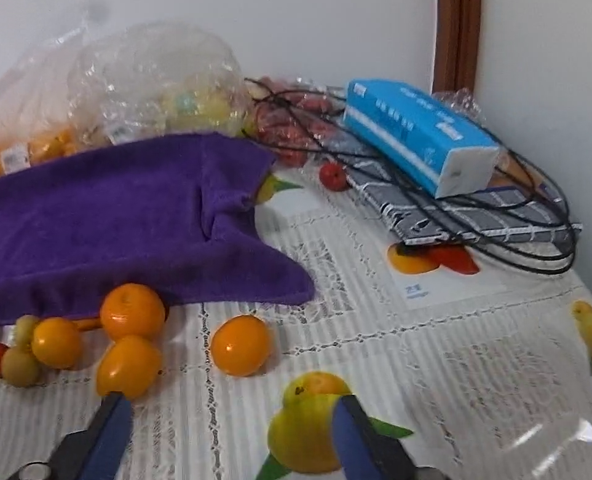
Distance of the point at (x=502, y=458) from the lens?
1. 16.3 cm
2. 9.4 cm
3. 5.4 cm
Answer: 1.
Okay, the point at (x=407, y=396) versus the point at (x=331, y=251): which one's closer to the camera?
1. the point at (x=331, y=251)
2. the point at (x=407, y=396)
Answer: 2.
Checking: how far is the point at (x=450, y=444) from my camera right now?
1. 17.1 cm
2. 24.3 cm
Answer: 1.
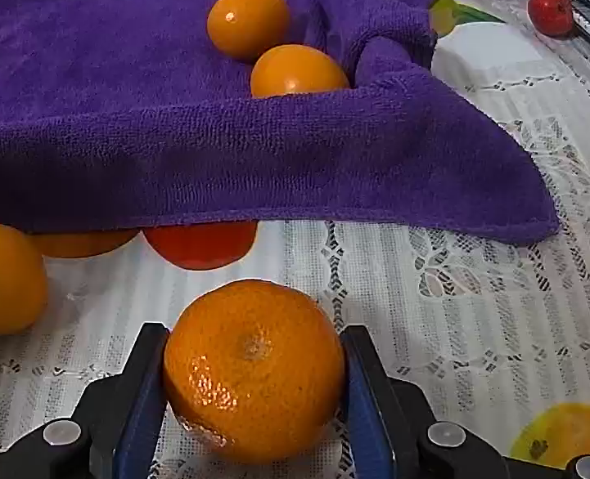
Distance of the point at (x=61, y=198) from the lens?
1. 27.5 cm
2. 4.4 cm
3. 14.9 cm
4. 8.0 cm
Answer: 3.
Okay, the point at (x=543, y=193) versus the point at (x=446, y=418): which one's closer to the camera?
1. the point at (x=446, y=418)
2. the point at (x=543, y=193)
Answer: 1.
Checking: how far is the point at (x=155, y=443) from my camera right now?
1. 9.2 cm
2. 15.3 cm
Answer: 1.
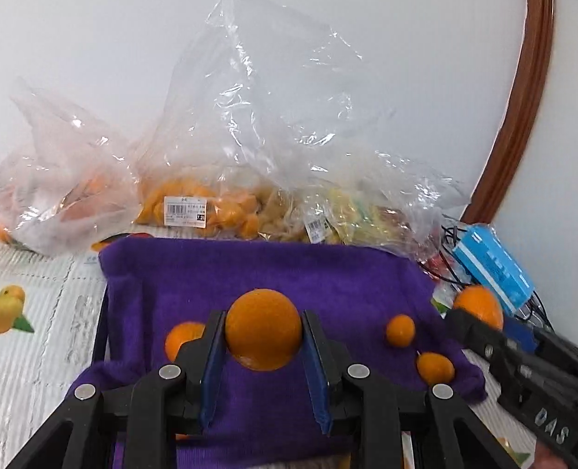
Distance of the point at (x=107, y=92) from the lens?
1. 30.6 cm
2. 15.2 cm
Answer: 1.
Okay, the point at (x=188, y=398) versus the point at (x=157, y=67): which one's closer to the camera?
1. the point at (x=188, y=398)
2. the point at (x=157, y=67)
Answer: 1.
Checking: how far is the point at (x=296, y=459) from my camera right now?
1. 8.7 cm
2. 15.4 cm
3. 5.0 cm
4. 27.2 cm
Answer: 2.
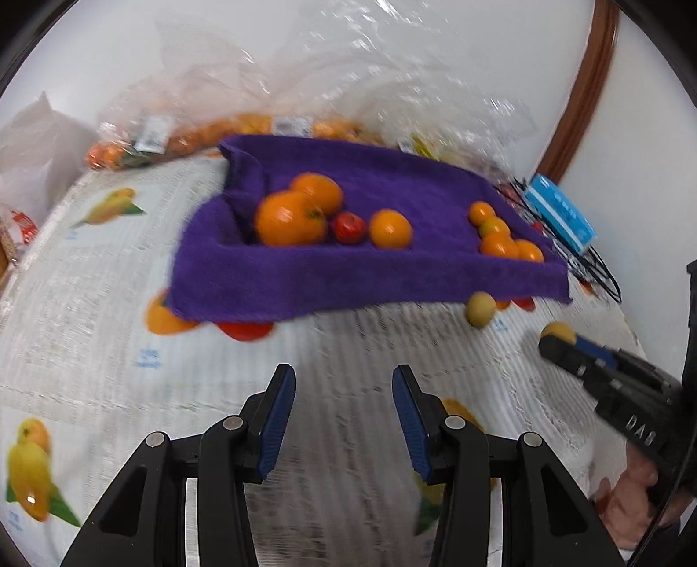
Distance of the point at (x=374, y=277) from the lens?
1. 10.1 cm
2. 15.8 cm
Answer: 2.
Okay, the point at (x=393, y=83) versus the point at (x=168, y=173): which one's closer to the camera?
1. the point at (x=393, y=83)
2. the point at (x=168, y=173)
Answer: 2.
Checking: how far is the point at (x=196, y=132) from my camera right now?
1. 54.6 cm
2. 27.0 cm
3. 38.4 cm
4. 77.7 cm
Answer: 2.
